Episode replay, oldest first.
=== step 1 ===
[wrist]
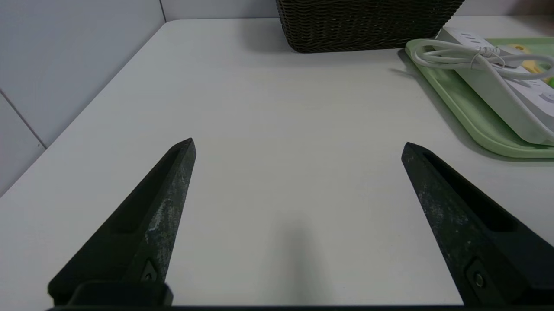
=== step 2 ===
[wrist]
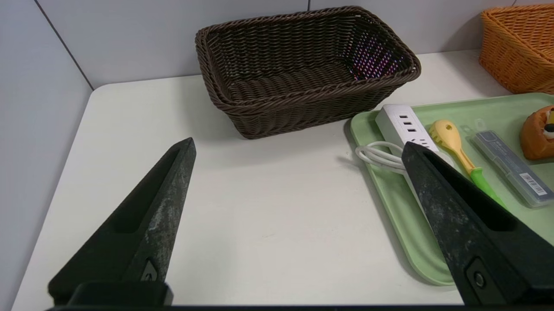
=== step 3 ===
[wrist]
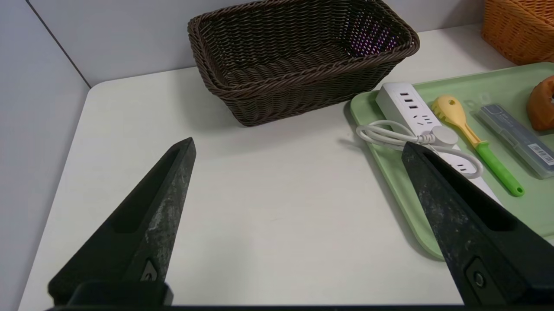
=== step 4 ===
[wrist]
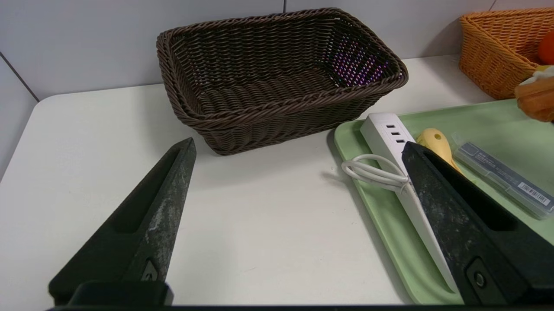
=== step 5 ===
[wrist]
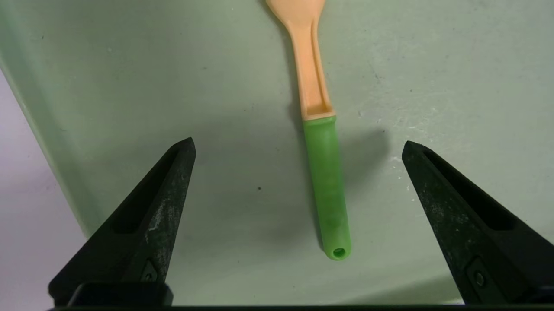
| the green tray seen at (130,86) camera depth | 12.9cm |
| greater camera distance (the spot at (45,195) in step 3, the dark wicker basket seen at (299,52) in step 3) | the dark wicker basket seen at (299,52) in step 3 |
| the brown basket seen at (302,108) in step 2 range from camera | 37.5cm |
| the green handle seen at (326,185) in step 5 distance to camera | 13.3cm |
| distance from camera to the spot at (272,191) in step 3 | 35.4cm |
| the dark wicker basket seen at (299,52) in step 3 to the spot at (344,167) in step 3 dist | 25.4cm |
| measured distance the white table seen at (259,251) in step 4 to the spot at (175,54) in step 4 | 28.4cm |
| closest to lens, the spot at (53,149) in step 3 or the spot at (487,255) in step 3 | the spot at (487,255) in step 3 |
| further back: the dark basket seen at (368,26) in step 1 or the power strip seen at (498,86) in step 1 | the dark basket |
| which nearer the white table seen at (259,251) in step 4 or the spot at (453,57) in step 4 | the white table seen at (259,251) in step 4 |
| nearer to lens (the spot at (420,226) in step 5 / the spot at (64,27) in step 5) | the spot at (64,27) in step 5 |
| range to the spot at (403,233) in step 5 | 14.6cm |
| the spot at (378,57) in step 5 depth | 12.7cm |
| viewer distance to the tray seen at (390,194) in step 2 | 36.7cm |
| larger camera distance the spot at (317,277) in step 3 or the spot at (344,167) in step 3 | the spot at (344,167) in step 3 |
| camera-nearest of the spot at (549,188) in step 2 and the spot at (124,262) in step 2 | the spot at (124,262) in step 2 |
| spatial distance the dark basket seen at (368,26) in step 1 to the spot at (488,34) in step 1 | 25.4cm |
